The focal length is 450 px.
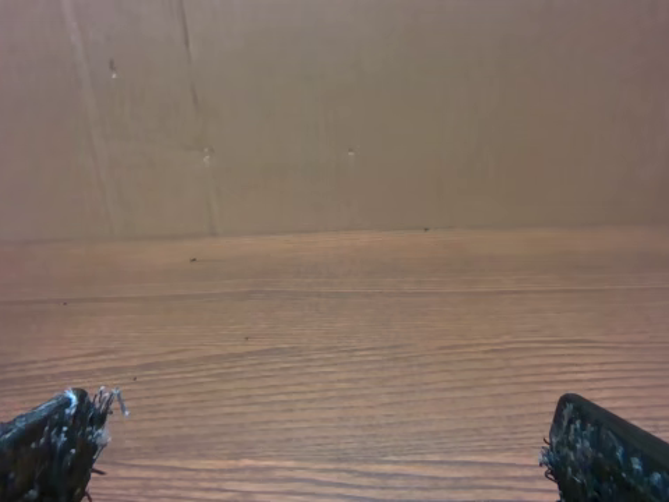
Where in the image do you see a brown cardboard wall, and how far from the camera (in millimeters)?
(337, 112), 573 millimeters

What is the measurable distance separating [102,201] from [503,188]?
0.556 meters

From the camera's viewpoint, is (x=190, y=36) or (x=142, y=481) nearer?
(x=142, y=481)

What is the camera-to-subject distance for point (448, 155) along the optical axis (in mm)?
594

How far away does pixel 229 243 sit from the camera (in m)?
0.622

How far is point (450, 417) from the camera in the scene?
32.9 cm

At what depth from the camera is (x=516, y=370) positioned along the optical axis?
1.214ft

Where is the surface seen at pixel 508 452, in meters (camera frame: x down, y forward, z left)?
(0.134, 0.300, -0.115)

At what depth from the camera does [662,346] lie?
388 millimetres

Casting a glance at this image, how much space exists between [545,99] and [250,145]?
0.379 metres

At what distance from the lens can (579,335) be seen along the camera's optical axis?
409 millimetres

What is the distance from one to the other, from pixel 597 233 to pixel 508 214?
0.117m

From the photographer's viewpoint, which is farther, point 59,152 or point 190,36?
point 59,152

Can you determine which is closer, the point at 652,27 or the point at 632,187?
the point at 652,27

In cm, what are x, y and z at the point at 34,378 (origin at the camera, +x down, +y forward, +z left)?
(10.9, 38.3, 25.7)

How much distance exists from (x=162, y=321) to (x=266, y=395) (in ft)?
0.526

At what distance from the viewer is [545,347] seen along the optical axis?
394mm

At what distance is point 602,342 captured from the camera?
15.63 inches
